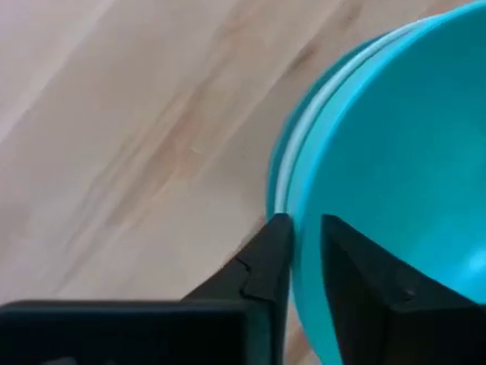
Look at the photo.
left/right distance from the fingertips to the bright teal bowl seen at (x=463, y=157)
(in centimeters) A rough figure will do.
Just about 8 centimetres to the right.
The bright teal bowl seen at (x=463, y=157): how far in front of the fingers, along the direction the hand points? (in centimeters) A rough figure will do.
About 6 centimetres.
